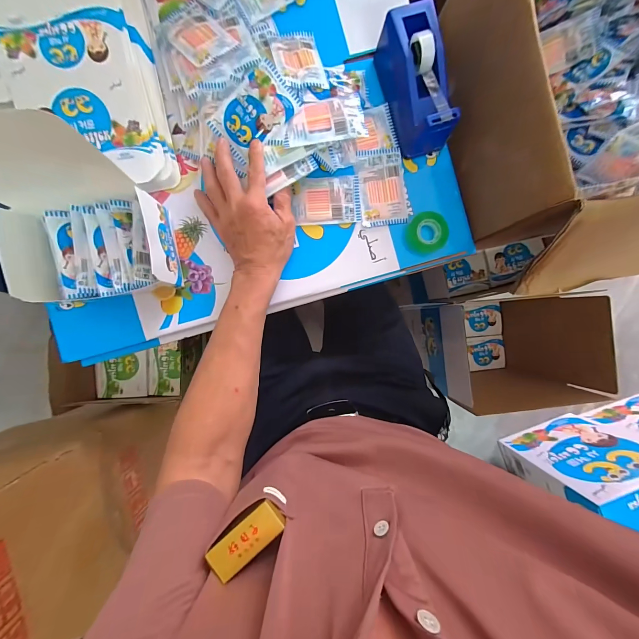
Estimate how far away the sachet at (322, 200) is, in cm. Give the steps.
Edge pixels: (291, 200), (359, 200)
Real size ≈ 9.3 cm
Size in the image = 359 - 291 = 68 px
Focal length ≈ 290 px
Depth = focal length * real size / size in the image = 290 * 9.3 / 68 = 39.7 cm
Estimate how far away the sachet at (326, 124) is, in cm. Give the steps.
Edge pixels: (286, 129), (363, 114)
Real size ≈ 9.7 cm
Size in the image = sqrt((363 - 286)^2 + (129 - 114)^2) = 78 px
Depth = focal length * real size / size in the image = 290 * 9.7 / 78 = 36.1 cm
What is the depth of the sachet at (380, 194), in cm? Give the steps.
Edge pixels: (378, 155), (387, 225)
Real size ≈ 9.8 cm
Size in the image = sqrt((387 - 378)^2 + (225 - 155)^2) = 71 px
Depth = focal length * real size / size in the image = 290 * 9.8 / 71 = 40.0 cm
